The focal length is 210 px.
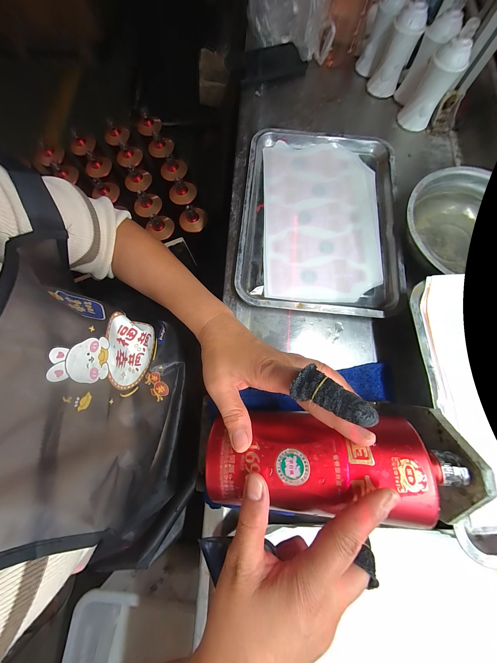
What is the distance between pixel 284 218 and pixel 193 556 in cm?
108.7

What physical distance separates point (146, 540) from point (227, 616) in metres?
0.219

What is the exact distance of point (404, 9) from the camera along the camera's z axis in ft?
1.193

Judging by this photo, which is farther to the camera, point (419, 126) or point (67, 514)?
point (419, 126)

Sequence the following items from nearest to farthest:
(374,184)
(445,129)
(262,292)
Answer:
1. (262,292)
2. (374,184)
3. (445,129)

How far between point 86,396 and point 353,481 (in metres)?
0.225

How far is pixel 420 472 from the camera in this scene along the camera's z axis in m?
0.150

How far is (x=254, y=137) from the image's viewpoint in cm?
37.7

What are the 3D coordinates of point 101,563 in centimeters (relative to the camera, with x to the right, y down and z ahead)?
(-18.9, 29.8, 27.0)

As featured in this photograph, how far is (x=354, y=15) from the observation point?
403 millimetres

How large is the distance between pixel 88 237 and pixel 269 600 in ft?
1.139

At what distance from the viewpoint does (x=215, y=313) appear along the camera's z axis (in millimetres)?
224

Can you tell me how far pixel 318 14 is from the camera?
39.6cm

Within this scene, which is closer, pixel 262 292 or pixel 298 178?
pixel 262 292

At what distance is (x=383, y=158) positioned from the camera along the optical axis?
1.250 ft

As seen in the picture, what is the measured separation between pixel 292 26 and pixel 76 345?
691mm

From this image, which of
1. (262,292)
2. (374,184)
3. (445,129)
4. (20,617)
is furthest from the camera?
(445,129)

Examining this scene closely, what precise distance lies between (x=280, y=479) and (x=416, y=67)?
73.8 cm

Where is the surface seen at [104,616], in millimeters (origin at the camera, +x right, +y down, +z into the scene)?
(-384, 757, 559)

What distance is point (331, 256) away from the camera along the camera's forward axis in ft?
1.133

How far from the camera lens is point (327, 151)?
0.390 meters

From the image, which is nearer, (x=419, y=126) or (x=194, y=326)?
(x=194, y=326)

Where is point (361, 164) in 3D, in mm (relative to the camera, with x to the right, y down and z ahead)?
(208, -308, 388)
